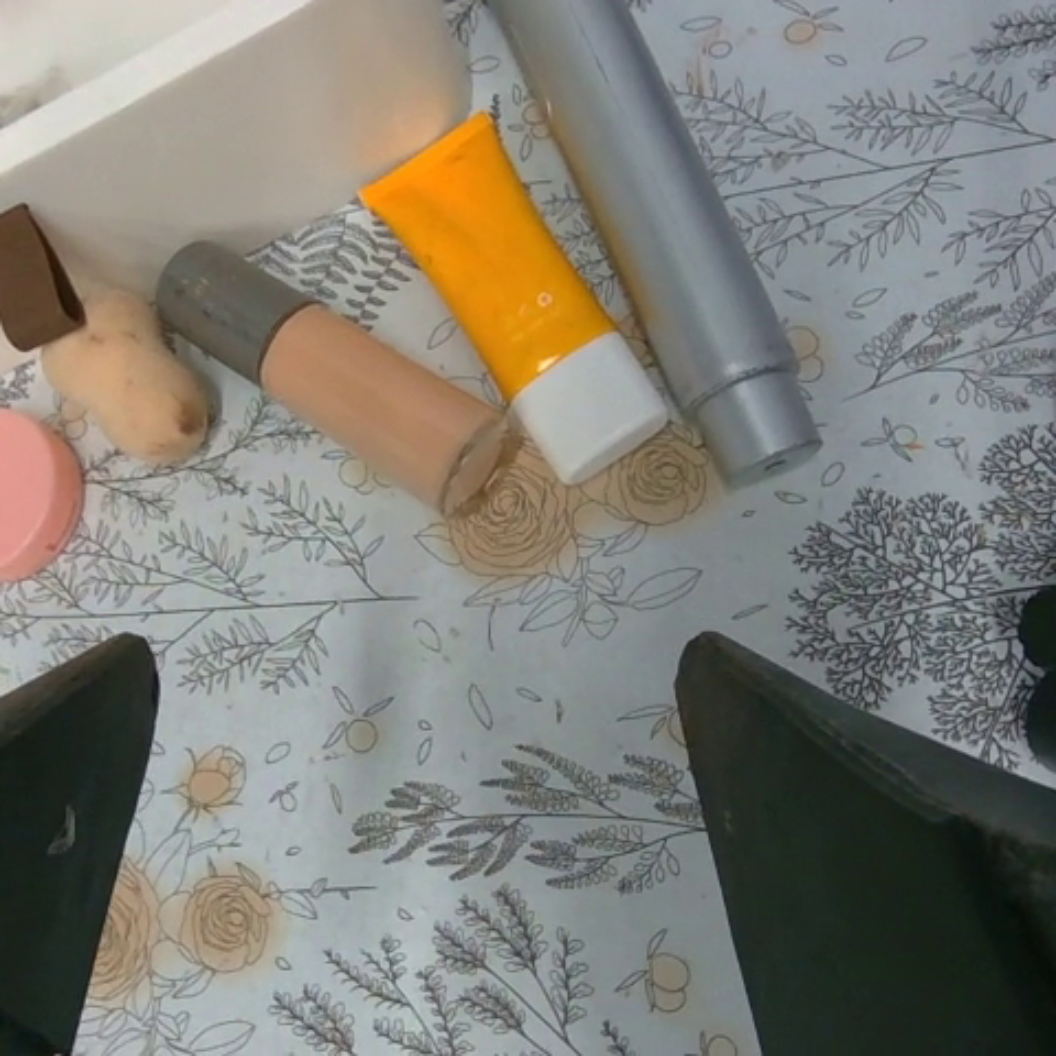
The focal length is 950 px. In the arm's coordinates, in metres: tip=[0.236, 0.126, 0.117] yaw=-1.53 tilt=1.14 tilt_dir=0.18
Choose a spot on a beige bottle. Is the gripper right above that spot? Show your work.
Beige bottle: at (421, 430)
Spot straight below the gripper: (543, 704)
Gap right in the picture ≈ -0.024 m
Gap up in the picture ≈ 0.069 m
Picture right, in the arm's axes = (cos(yaw), sin(yaw)) = (cos(-1.53), sin(-1.53)) = (0.041, -0.999)
Picture up, in the arm's axes = (-sin(yaw), cos(yaw)) = (0.999, 0.041)
Move = gap right * picture right + gap up * picture up = -0.024 * (0.041, -0.999) + 0.069 * (0.999, 0.041) = (0.068, 0.027) m
Target = tip + move = (0.236, 0.126) + (0.068, 0.027) = (0.304, 0.153) m
Length of the move = sqrt(0.068^2 + 0.027^2) = 0.073 m
Lined up (within 0.02 m)? 0.073 >= 0.02, so no
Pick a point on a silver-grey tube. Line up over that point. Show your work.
Silver-grey tube: at (588, 67)
Spot straight below the gripper: (543, 704)
Gap right in the picture ≈ 0.025 m
Gap up in the picture ≈ 0.166 m
Picture right, in the arm's axes = (cos(yaw), sin(yaw)) = (cos(-1.53), sin(-1.53)) = (0.041, -0.999)
Picture up, in the arm's axes = (-sin(yaw), cos(yaw)) = (0.999, 0.041)
Move = gap right * picture right + gap up * picture up = 0.025 * (0.041, -0.999) + 0.166 * (0.999, 0.041) = (0.167, -0.018) m
Target = tip + move = (0.236, 0.126) + (0.167, -0.018) = (0.403, 0.108) m
Length of the move = sqrt(0.167^2 + (-0.018)^2) = 0.168 m
Lined up before the move (within 0.02 m)? 0.168 >= 0.02, so no
